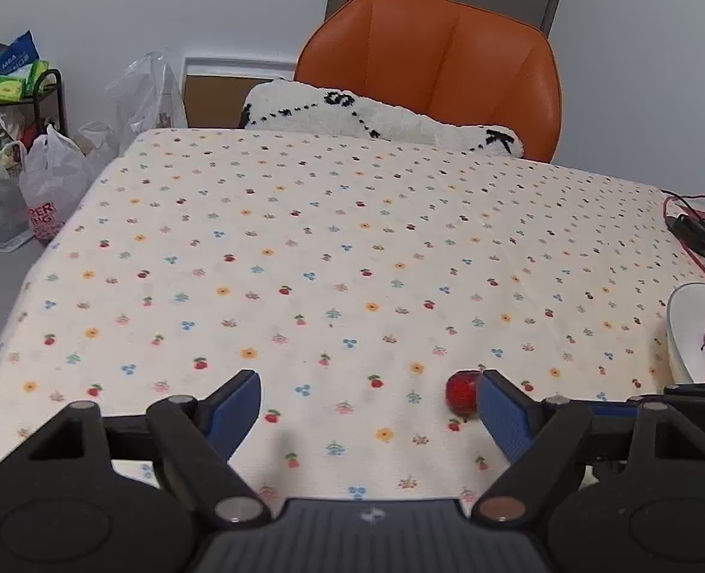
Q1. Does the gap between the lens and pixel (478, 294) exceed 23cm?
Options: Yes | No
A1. Yes

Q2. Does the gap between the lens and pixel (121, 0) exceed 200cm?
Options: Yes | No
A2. No

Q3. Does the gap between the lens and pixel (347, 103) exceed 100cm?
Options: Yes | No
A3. No

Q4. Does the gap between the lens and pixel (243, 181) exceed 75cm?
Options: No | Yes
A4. No

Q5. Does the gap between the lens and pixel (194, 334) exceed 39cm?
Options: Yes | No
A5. No

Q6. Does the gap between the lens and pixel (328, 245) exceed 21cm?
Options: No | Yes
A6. Yes

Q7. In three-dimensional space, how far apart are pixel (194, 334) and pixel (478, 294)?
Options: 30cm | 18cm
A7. 18cm

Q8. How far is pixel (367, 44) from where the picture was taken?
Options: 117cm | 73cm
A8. 73cm

